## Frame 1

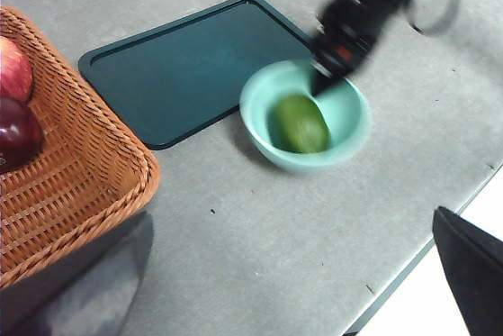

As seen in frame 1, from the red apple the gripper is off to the right.
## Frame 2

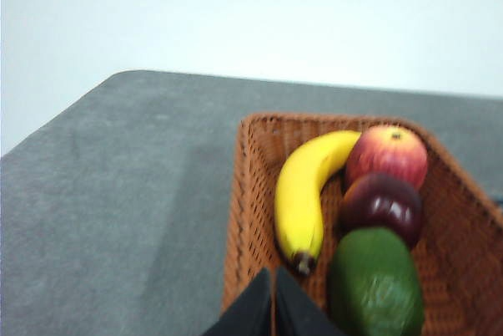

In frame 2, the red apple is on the right.
